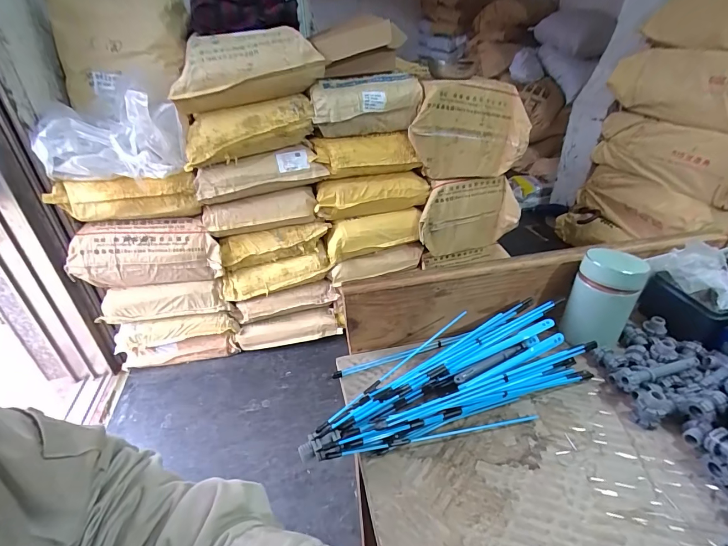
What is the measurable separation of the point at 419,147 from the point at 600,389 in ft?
3.418

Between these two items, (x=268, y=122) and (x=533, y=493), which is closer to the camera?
(x=533, y=493)

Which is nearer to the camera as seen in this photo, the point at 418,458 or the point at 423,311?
the point at 418,458

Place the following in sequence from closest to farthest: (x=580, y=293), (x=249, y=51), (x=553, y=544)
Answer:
(x=553, y=544) < (x=580, y=293) < (x=249, y=51)

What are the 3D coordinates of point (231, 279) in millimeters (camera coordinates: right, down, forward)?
(-495, 24, 1371)

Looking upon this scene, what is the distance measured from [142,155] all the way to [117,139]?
81 millimetres

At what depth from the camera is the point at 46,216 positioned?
43.43 inches

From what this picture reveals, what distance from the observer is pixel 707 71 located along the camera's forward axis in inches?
55.49

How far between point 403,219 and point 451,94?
0.462 meters

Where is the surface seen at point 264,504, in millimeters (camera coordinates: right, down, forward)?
(-77, 180, 284)

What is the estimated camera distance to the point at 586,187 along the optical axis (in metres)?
1.944

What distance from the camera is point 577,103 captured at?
77.50 inches

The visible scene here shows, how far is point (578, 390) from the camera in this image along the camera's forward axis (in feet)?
1.320

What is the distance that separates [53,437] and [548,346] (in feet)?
1.440

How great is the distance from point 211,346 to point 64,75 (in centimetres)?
104.0

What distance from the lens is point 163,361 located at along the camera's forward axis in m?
1.432

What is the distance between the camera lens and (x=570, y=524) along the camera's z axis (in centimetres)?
29.3

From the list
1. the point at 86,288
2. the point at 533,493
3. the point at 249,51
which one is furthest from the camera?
the point at 86,288

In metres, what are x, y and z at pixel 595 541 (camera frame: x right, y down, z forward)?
(0.178, 0.206, 0.282)

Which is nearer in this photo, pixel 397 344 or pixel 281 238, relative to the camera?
pixel 397 344

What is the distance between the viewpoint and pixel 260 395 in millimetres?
1338

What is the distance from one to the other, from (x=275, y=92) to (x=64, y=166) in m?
0.657

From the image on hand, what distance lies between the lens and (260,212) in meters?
1.291
